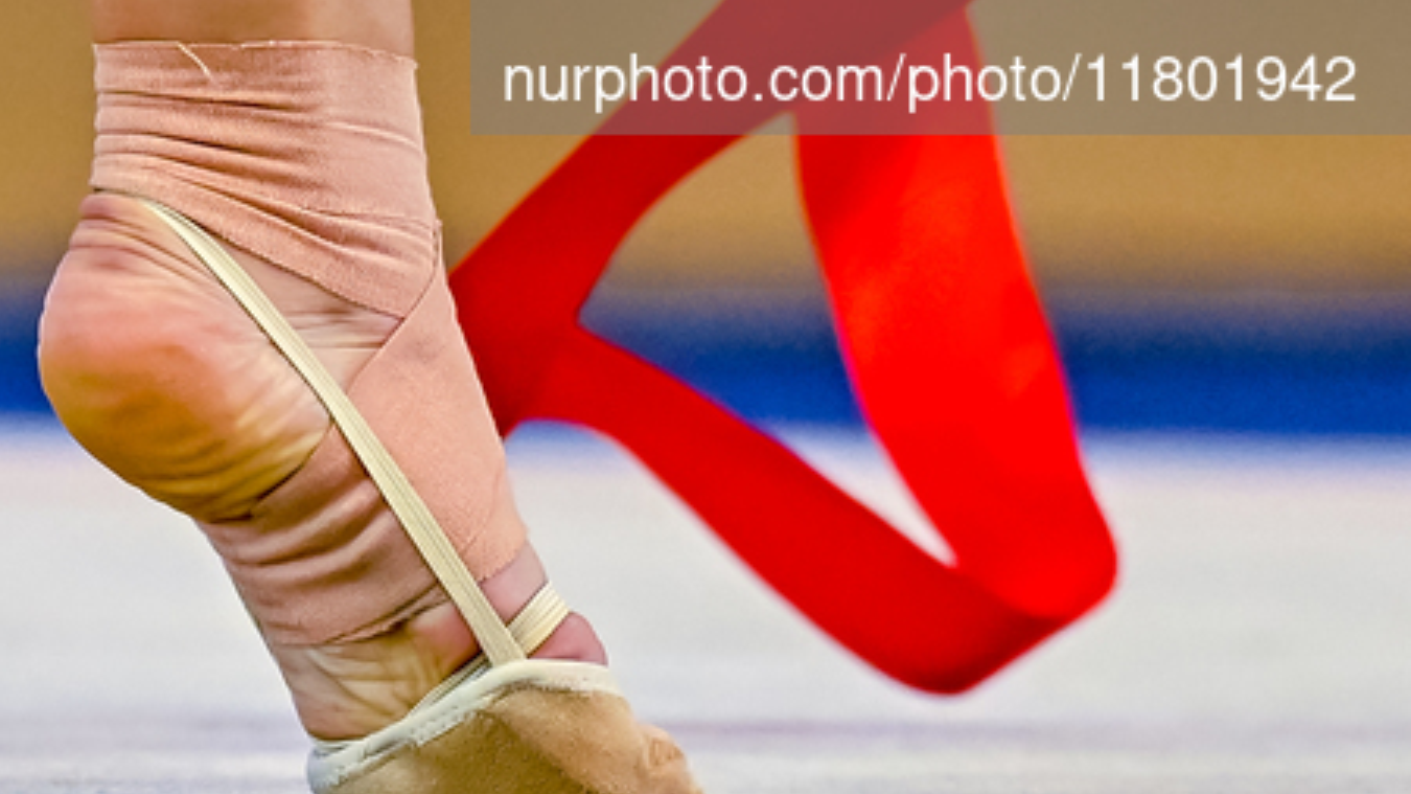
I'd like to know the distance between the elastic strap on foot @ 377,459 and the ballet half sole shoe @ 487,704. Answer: 0.06 metres
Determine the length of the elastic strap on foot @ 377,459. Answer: 0.14 metres
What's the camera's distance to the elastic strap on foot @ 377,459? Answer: 1.04 metres
